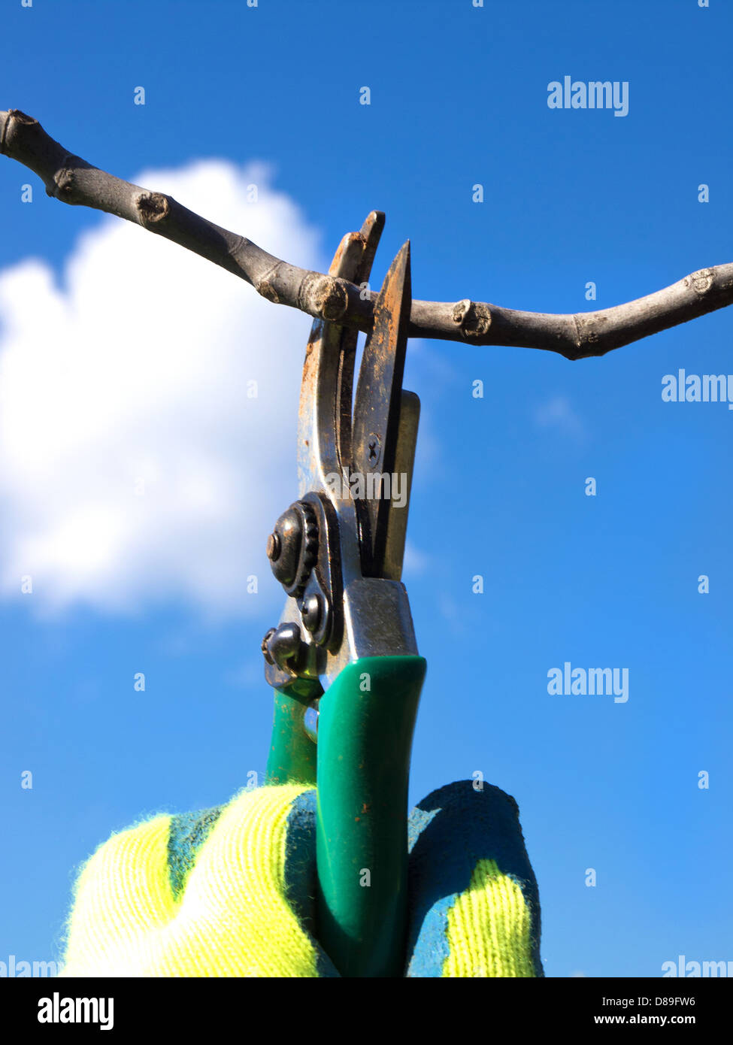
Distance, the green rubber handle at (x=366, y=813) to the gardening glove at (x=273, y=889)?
2.3 cm

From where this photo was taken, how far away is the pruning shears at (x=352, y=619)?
35.2 cm

